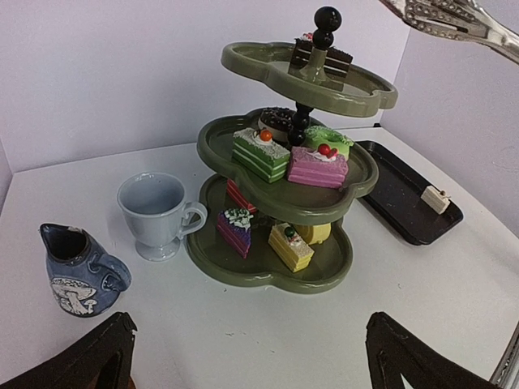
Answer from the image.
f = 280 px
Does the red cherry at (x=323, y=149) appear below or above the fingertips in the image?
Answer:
above
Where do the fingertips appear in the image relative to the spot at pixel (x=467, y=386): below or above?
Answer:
above
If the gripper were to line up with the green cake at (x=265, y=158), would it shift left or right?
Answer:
right
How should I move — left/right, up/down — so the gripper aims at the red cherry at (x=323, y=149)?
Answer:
right by 3.1in; up by 0.0in
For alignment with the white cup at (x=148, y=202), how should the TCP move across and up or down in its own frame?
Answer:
left by 5.4in; down by 3.0in
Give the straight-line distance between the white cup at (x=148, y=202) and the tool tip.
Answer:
11.5in
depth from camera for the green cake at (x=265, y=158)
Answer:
11.6in
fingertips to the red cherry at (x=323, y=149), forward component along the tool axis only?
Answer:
9.0in
